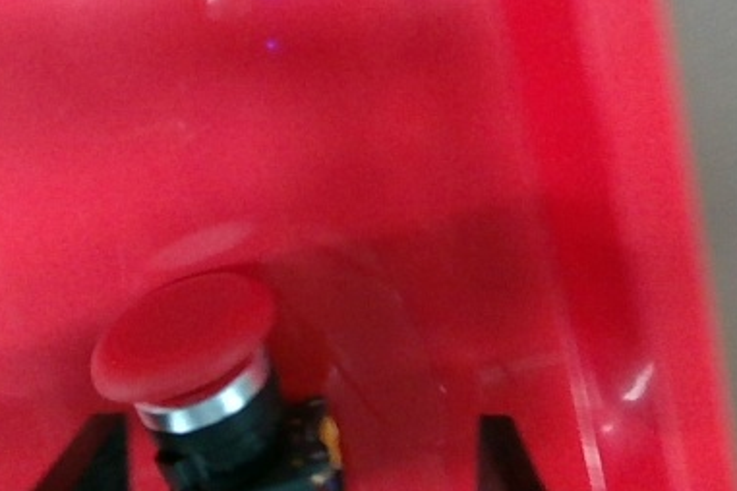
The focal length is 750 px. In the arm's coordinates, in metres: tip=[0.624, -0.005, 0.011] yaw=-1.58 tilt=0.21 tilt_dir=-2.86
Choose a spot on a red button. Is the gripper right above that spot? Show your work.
Red button: pixel (184, 341)
Going straight down, the gripper lands at: (303, 444)
Offset right in the picture ≈ -0.023 m
Offset up in the picture ≈ 0.028 m
Picture right, in the arm's axes = (cos(yaw), sin(yaw)) = (cos(-1.58), sin(-1.58)) = (-0.009, -1.000)
Picture up, in the arm's axes = (-sin(yaw), cos(yaw)) = (1.000, -0.009)
Move = offset right × picture right + offset up × picture up = -0.023 × (-0.009, -1.000) + 0.028 × (1.000, -0.009) = (0.028, 0.023) m
New position = tip + move = (0.624, -0.005) + (0.028, 0.023) = (0.652, 0.018) m
Length of the move = √(0.028² + 0.023²) = 0.036 m
Lined up (within 0.02 m)? 0.036 ≥ 0.02, so no
